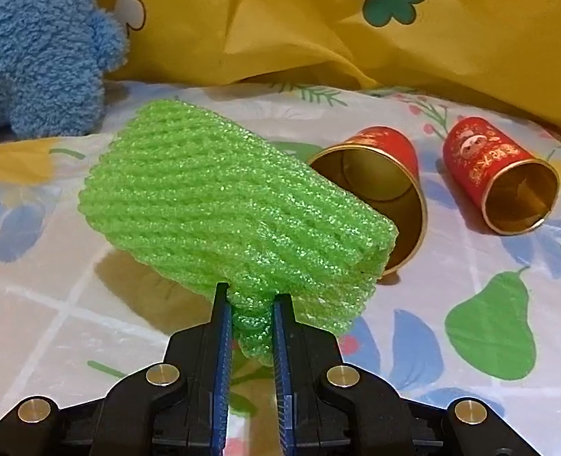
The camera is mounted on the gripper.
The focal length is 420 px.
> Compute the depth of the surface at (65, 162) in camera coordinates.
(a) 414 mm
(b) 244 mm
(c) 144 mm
(b)
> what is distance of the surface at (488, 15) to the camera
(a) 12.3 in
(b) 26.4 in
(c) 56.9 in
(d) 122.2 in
(a)
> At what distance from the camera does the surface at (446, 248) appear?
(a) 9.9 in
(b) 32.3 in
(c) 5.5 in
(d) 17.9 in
(a)
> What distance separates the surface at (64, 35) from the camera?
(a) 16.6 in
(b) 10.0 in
(b)
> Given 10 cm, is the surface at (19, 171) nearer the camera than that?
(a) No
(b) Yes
(a)
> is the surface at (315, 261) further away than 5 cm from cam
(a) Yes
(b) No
(a)
